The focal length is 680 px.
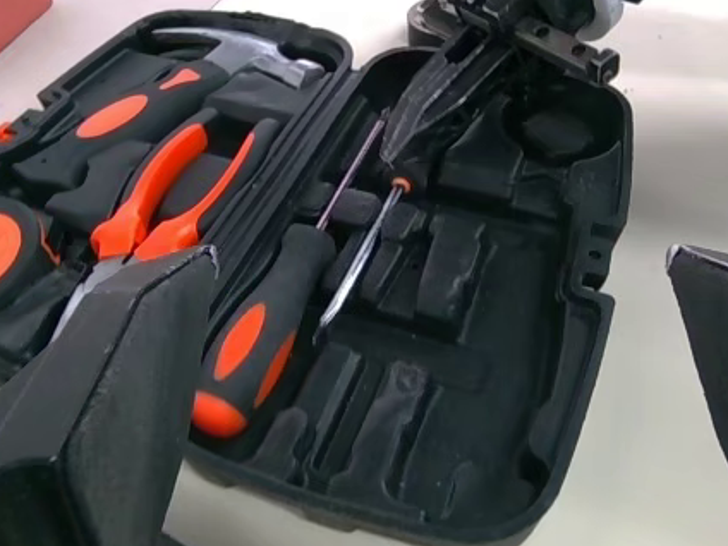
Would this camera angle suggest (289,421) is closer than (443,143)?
Yes

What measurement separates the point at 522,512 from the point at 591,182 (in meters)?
0.152

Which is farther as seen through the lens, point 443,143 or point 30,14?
point 30,14

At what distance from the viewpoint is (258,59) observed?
0.375 m

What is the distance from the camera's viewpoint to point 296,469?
0.221 metres

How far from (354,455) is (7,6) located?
0.395 meters

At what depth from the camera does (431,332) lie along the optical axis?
10.43 inches

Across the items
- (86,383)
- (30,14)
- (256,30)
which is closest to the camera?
(86,383)

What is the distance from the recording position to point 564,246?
11.12 inches

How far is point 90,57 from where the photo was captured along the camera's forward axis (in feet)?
1.236

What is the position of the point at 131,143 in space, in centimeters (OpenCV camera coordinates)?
(-11.1, -6.2, 32.5)

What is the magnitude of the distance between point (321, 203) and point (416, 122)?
0.054 meters

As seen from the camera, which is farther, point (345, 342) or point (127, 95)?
point (127, 95)

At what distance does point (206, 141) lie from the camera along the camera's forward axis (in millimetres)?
338

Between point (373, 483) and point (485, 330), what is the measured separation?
0.261 ft

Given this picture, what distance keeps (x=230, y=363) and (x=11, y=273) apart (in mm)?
101

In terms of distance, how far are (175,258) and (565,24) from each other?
0.251m

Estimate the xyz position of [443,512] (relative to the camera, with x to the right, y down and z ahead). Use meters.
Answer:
(0.025, 0.075, 0.216)

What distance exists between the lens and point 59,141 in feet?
1.072

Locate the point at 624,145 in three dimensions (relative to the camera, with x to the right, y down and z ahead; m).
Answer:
(0.119, -0.059, 0.304)

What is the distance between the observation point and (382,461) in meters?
0.222

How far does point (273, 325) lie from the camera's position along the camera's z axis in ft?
0.828

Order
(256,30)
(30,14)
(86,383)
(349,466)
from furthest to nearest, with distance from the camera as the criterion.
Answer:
(30,14)
(256,30)
(349,466)
(86,383)
